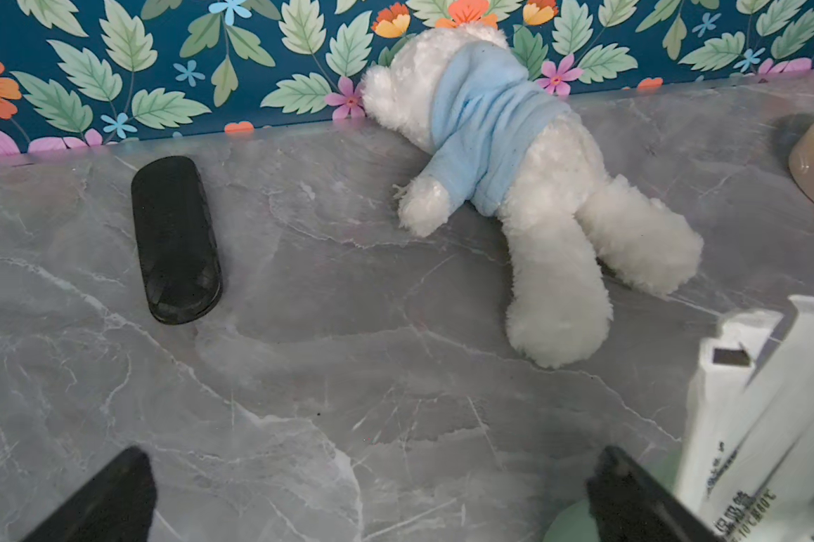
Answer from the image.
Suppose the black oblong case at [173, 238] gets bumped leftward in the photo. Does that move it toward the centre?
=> No.
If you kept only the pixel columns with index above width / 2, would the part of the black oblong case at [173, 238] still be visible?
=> No.
